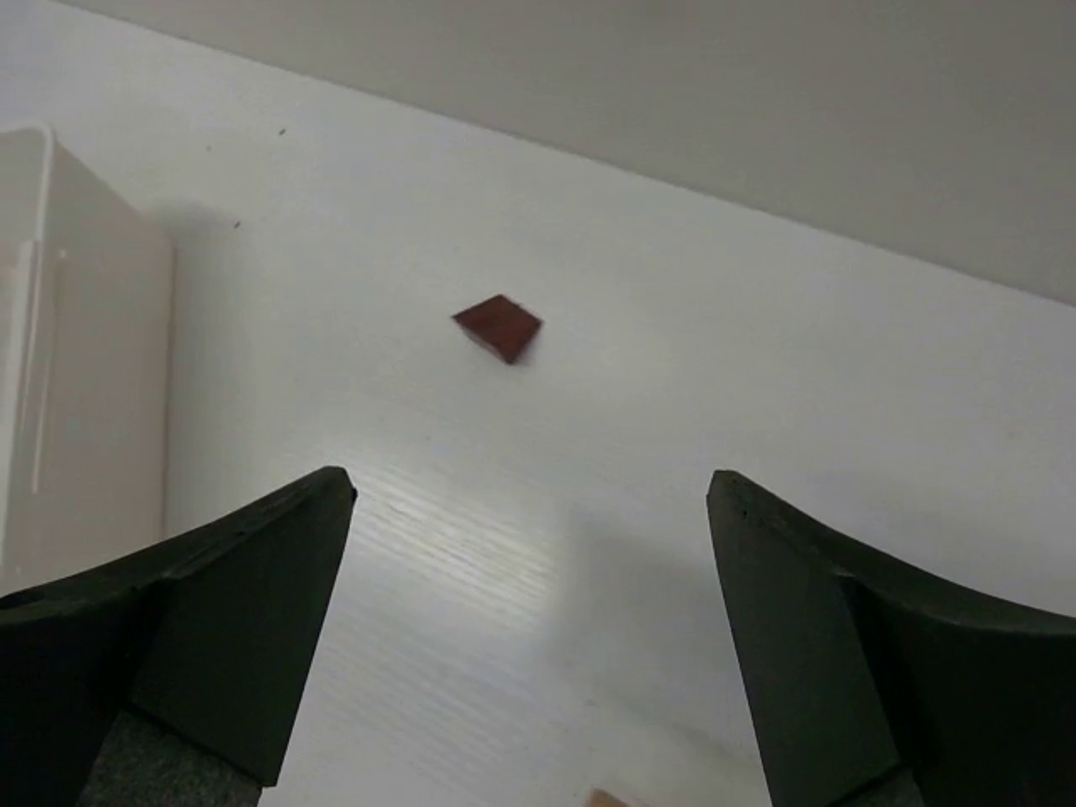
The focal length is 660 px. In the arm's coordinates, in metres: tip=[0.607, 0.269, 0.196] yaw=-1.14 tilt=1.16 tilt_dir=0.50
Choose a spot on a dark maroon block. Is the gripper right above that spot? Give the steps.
Dark maroon block: at (501, 327)
Spot straight below the gripper: (601, 541)
Offset right in the picture ≈ -0.047 m
Offset up in the picture ≈ 0.103 m
Picture right, in the arm's axes = (cos(yaw), sin(yaw)) = (cos(-1.14), sin(-1.14)) = (0.418, -0.909)
Picture up, in the arm's axes = (-sin(yaw), cos(yaw)) = (0.909, 0.418)
Move = offset right × picture right + offset up × picture up = -0.047 × (0.418, -0.909) + 0.103 × (0.909, 0.418) = (0.074, 0.086) m
Goal = tip + move = (0.607, 0.269) + (0.074, 0.086) = (0.681, 0.355) m
Length of the move = √(0.074² + 0.086²) = 0.113 m
Lined up (within 0.02 m)? 0.113 ≥ 0.02, so no
